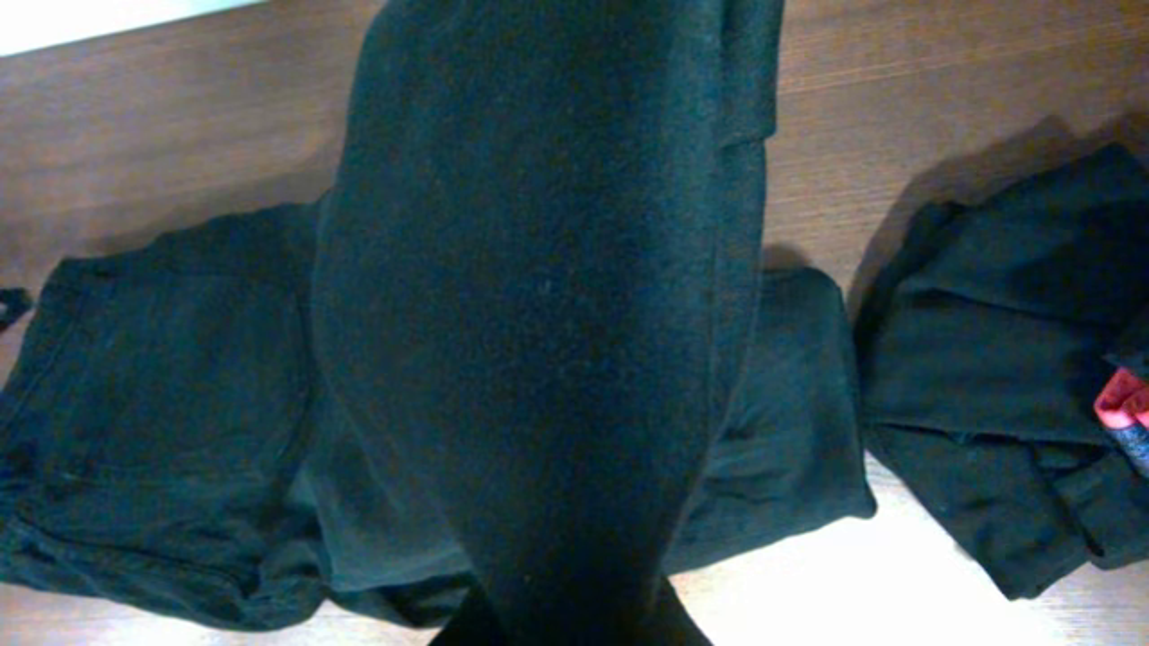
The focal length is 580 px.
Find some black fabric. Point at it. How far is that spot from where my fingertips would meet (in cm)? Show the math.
Where the fingertips would meet: pixel (568, 534), depth ≈ 9.5 cm
Black fabric: pixel (1002, 304), depth ≈ 32.7 cm
Forward = object depth - fingertip depth = 32.7 - 9.5 = 23.2 cm
Right of the fingertips ≈ 24.6 cm
Down from the fingertips ≈ -4.4 cm
Total distance = sqrt(forward^2 + right^2 + down^2) = sqrt(23.2^2 + 24.6^2 + (-4.4)^2) = 34.1 cm
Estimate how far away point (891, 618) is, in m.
0.37
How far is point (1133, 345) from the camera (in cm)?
27.9
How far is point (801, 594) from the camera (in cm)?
37.9
